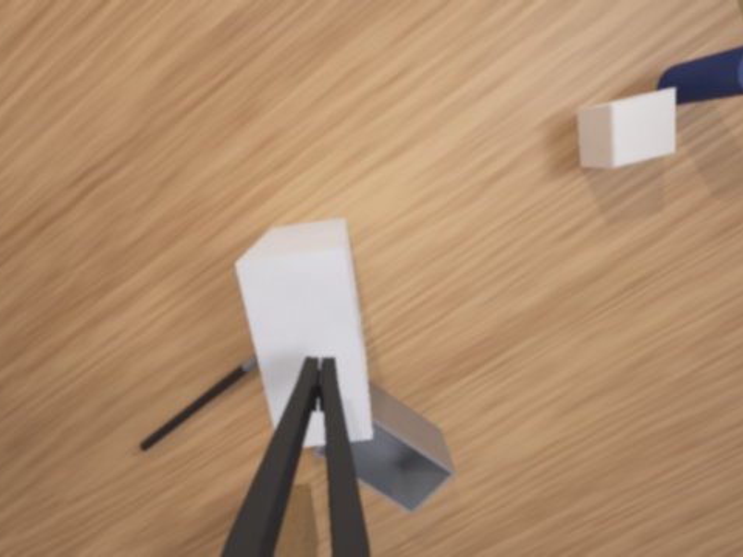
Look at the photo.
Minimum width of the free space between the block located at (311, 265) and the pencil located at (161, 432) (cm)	2.7
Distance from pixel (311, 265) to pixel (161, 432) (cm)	23.6
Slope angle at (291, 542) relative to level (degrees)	90
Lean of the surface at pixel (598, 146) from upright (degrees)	0
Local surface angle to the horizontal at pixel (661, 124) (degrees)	0
